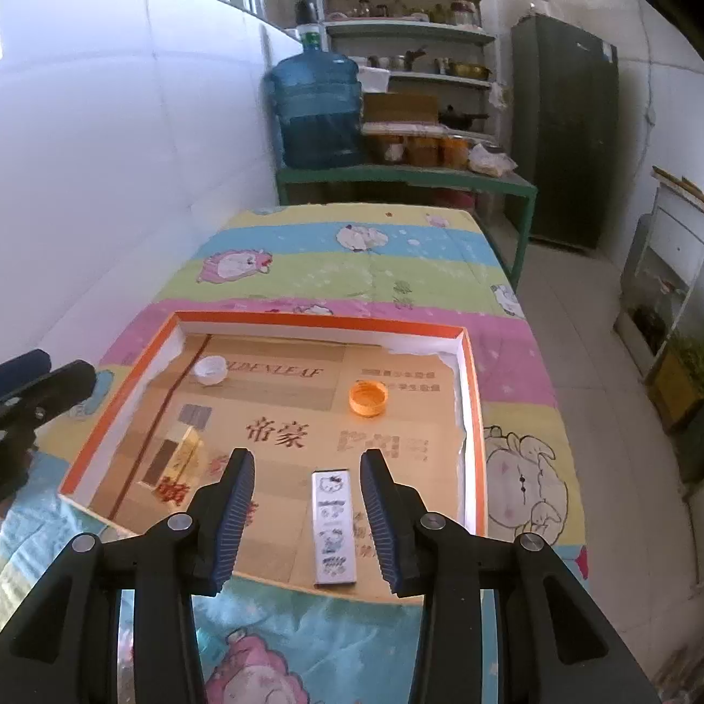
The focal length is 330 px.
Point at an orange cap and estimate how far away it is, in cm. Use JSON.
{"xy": [368, 398], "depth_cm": 26.3}
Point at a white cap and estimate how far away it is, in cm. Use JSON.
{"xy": [211, 370], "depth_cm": 29.8}
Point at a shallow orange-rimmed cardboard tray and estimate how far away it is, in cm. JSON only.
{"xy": [315, 320], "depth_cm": 31.3}
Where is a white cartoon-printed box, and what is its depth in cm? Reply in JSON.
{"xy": [333, 528], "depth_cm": 19.1}
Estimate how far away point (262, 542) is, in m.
0.199
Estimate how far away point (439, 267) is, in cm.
41.9
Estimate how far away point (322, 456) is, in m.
0.239
